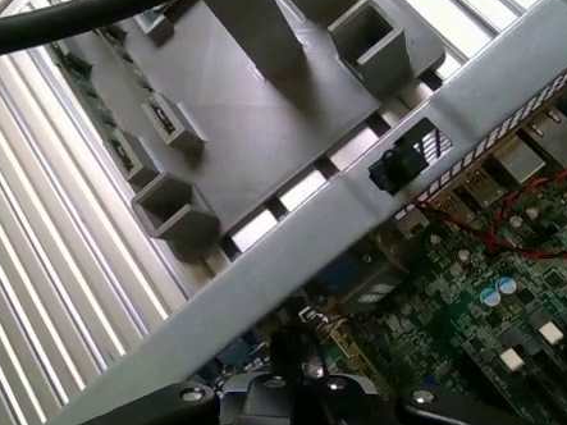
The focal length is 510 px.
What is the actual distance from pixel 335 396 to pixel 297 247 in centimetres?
3.7

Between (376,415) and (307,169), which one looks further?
(307,169)

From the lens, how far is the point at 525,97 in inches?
4.68

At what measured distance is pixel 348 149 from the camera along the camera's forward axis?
30.8 centimetres

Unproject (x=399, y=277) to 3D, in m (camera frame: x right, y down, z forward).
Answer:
(0.051, 0.029, 0.226)

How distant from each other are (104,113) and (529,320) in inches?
11.39

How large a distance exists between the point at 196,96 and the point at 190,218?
9.3 cm

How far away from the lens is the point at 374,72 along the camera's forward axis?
282 mm

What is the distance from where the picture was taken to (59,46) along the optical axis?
35.0 cm

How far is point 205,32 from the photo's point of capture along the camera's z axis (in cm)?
34.3

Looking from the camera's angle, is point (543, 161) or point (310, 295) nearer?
point (310, 295)

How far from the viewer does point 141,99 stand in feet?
1.140

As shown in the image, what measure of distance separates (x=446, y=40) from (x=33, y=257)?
1.041ft

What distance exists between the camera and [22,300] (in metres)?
0.359

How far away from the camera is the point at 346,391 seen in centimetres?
11.0

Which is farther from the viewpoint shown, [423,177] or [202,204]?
[202,204]

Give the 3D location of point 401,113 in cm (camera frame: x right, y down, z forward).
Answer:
(6.9, -5.9, 30.3)
